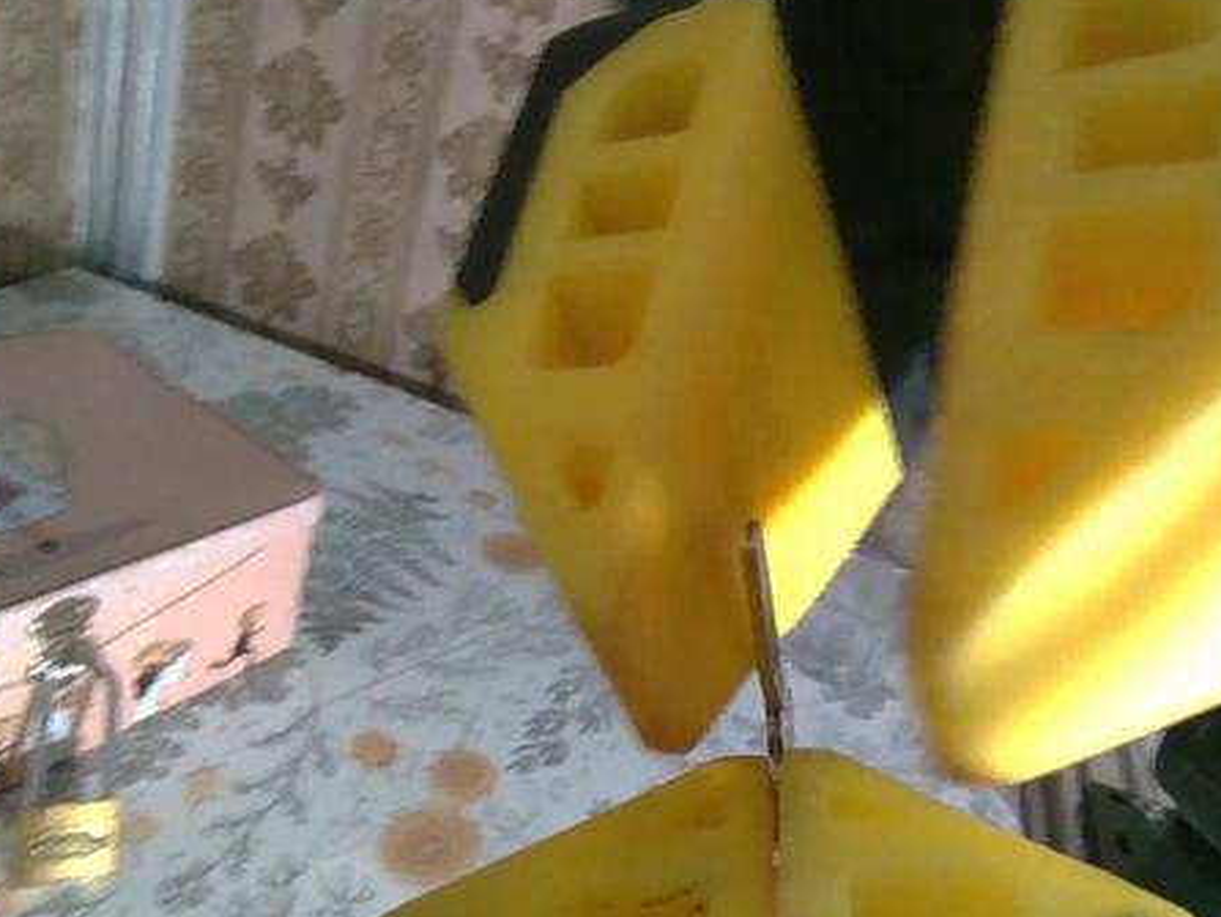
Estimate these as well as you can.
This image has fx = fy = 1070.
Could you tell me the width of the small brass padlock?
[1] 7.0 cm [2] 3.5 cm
2

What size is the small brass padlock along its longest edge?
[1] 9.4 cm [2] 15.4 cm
1

